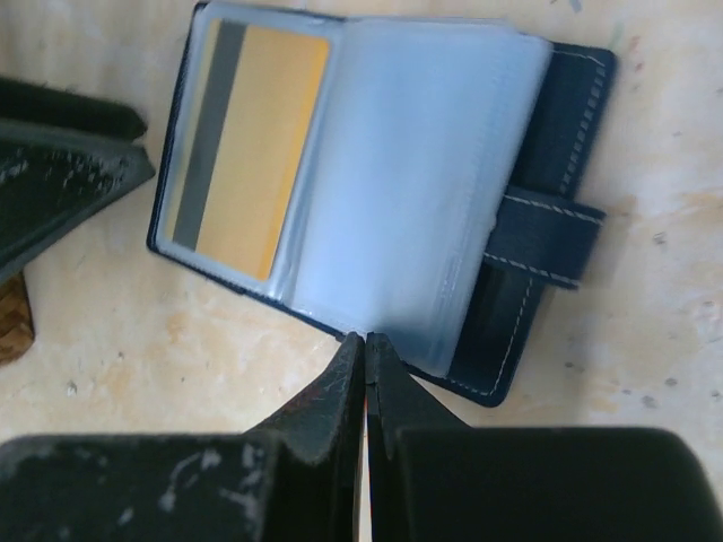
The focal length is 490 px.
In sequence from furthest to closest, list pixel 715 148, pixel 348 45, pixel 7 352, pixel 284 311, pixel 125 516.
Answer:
pixel 7 352, pixel 284 311, pixel 348 45, pixel 715 148, pixel 125 516

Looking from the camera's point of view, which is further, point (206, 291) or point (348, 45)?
point (206, 291)

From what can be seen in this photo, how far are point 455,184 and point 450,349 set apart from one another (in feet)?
0.151

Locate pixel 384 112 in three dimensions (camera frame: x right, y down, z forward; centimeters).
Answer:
(0.7, -4.7, 14.5)

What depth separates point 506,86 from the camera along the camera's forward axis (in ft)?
0.412

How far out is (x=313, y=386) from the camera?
10.0 centimetres

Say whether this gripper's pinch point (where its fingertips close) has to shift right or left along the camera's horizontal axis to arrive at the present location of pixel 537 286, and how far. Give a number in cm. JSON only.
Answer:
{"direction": "right", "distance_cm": 4.6}

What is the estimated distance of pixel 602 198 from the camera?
13.0 cm

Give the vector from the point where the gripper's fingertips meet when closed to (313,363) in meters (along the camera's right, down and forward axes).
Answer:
(-0.020, 0.012, 0.029)

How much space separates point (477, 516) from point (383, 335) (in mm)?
108

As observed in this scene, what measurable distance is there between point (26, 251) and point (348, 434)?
0.448 ft

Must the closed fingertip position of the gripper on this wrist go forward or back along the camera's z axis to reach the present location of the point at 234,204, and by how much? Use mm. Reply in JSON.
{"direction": "forward", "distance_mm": 31}

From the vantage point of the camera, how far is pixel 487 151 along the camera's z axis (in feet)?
0.423

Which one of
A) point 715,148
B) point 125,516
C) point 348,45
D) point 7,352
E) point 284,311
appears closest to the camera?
point 125,516

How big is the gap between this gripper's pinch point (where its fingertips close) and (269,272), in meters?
0.048

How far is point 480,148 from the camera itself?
130mm

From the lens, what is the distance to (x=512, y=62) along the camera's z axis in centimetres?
12.5

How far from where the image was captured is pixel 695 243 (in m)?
0.119

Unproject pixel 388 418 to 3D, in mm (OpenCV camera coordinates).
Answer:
(4, 25, 81)

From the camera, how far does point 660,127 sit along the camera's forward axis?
0.403 feet

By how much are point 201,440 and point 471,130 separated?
11.6cm

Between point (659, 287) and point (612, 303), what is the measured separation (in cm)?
1.2

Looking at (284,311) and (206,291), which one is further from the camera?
(206,291)

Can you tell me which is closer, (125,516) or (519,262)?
(125,516)

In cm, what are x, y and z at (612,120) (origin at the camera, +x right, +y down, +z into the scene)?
(6.8, -4.1, 12.8)

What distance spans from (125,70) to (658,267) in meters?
0.229

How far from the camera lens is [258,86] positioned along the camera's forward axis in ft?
0.564
